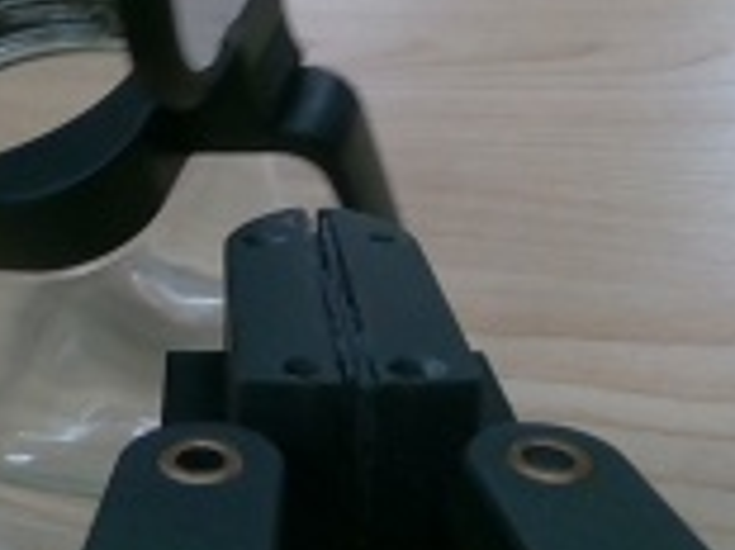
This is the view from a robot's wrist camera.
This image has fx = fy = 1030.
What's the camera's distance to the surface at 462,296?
Around 0.231 m
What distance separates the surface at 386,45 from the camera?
Around 0.313 m
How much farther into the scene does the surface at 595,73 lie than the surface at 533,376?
Around 0.074 m
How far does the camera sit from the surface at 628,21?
Around 0.302 m
